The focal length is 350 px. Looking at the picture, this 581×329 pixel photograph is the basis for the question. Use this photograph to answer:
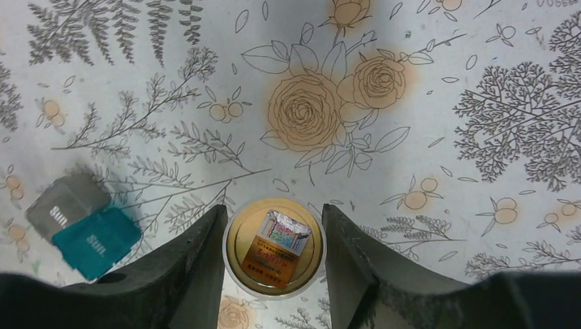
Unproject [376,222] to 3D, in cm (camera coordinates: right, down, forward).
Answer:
(4.8, 3.3, 20.0)

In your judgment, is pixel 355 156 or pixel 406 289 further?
pixel 355 156

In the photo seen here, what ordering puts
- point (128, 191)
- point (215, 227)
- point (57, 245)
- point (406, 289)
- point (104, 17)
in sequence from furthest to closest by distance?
point (128, 191), point (104, 17), point (57, 245), point (215, 227), point (406, 289)

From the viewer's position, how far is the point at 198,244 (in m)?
0.099

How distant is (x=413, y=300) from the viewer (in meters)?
0.050

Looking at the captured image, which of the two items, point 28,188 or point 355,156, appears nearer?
point 355,156

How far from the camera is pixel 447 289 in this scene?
61mm

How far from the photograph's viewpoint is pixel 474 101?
0.179m

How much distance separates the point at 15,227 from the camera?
230 mm

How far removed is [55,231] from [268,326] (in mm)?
143

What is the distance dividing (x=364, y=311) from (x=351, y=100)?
12.7cm

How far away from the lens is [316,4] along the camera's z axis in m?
0.177

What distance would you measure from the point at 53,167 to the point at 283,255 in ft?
0.578

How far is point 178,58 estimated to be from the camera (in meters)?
0.191

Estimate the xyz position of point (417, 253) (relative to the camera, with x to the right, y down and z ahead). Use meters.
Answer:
(0.072, 0.051, 0.202)

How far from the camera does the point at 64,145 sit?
0.211 meters

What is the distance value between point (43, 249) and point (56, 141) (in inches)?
3.13

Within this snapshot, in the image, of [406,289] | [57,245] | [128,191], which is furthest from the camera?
[128,191]

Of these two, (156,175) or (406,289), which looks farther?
(156,175)

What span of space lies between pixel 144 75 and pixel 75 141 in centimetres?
6.4

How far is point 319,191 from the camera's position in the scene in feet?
0.655

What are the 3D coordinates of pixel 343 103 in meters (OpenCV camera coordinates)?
(0.028, -0.032, 0.187)
